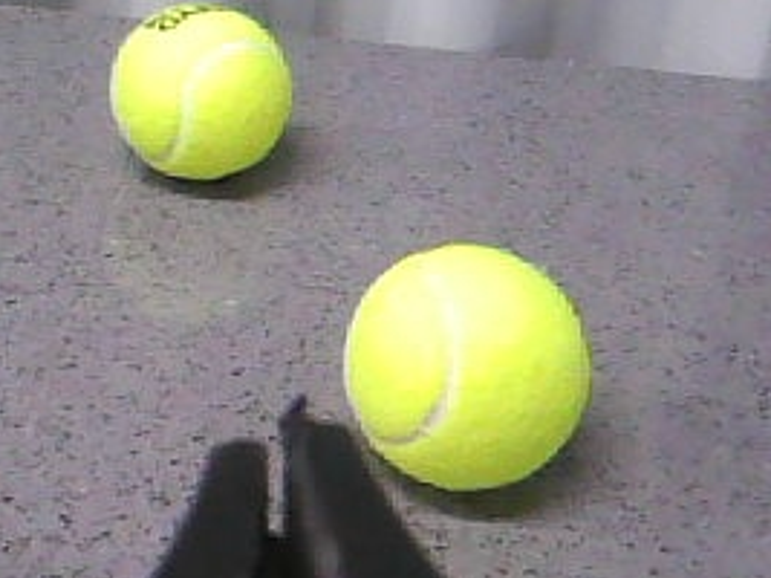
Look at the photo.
What distance separates the ball seen at (463, 342) from the camera?
A) 0.104 m B) 0.197 m C) 0.370 m D) 0.056 m
C

Edge to edge, how wide is the ball seen at (463, 342)?
A) 0.032 m B) 0.065 m
B

